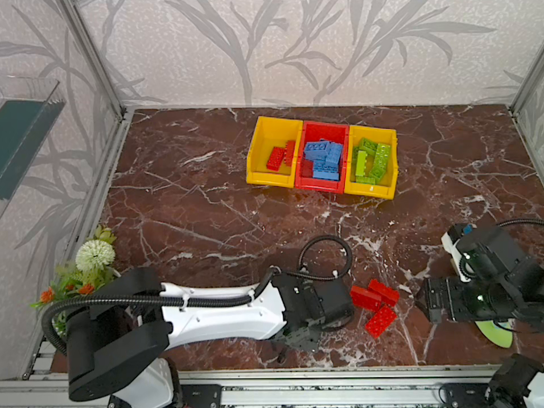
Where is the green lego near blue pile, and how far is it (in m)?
(382, 156), 1.090 m
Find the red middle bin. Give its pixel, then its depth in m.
(314, 130), 1.076 m
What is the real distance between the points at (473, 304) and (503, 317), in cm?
4.4
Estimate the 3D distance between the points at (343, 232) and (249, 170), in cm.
27.4
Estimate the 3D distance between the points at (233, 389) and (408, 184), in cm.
60.8
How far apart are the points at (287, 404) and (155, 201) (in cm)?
54.4
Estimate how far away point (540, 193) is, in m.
1.05
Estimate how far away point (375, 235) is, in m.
0.97
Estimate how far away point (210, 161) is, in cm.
111.4
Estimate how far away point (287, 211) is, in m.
1.01
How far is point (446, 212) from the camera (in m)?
1.01
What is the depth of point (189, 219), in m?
1.00
